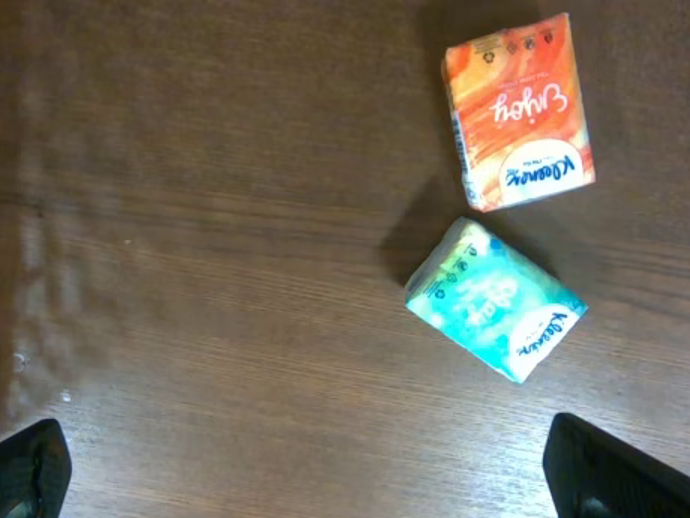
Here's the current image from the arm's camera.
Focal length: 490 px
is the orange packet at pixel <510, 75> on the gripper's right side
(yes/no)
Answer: yes
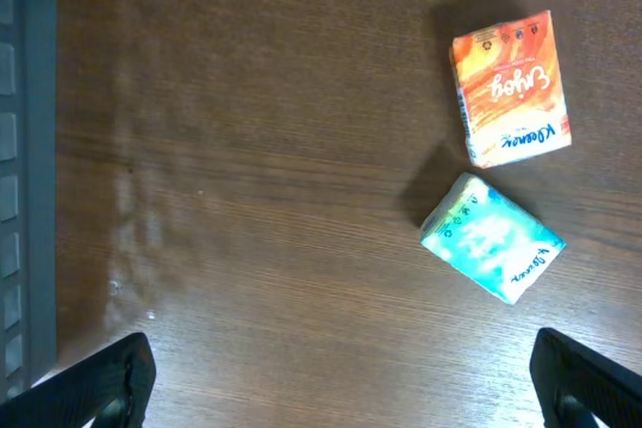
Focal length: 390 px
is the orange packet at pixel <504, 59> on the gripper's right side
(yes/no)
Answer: yes
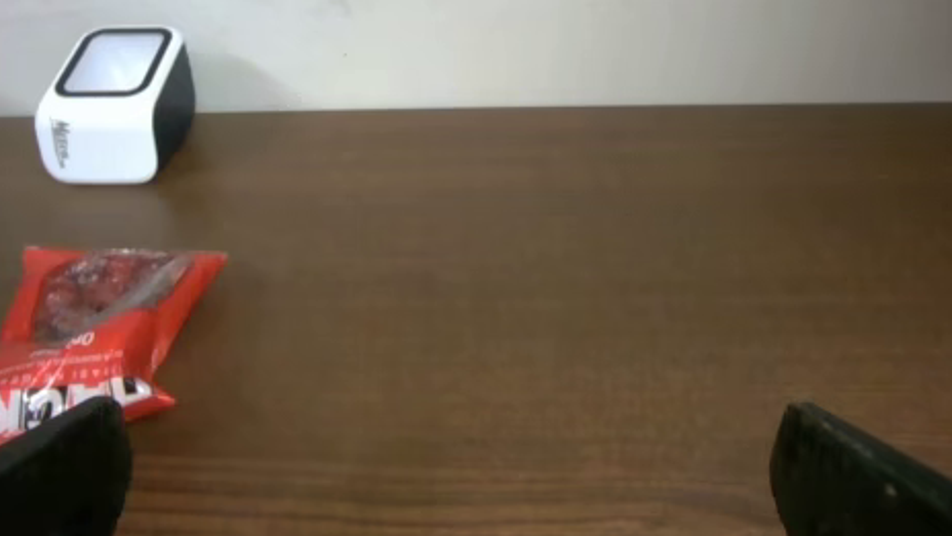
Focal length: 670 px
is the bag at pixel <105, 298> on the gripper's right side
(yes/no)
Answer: no
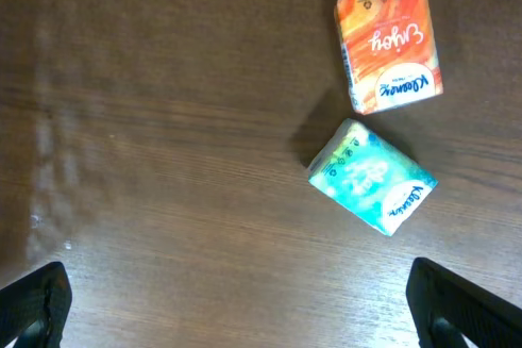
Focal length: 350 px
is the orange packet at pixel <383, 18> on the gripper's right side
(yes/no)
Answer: yes
